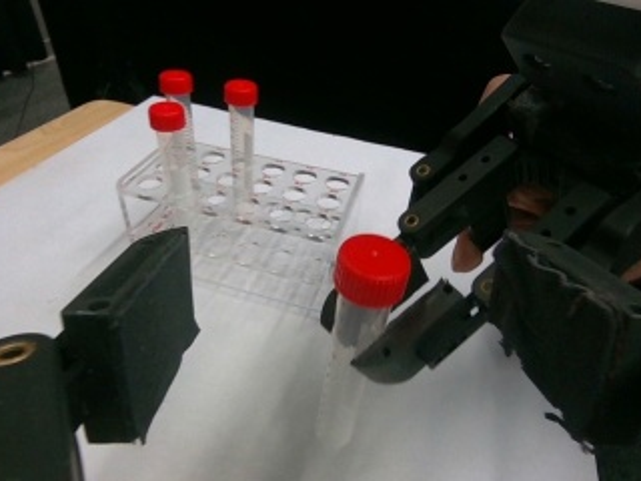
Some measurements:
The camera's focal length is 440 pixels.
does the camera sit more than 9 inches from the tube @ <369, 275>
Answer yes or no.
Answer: No
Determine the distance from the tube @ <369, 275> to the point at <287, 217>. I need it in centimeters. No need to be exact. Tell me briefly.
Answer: The 3D distance between the tube @ <369, 275> and the point at <287, 217> comes to 17 centimeters.
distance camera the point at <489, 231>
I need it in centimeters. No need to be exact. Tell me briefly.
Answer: The point at <489, 231> has a depth from the camera of 19 centimeters.
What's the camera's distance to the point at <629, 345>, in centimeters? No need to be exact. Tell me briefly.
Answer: The z-distance from the camera to the point at <629, 345> is 6 centimeters.
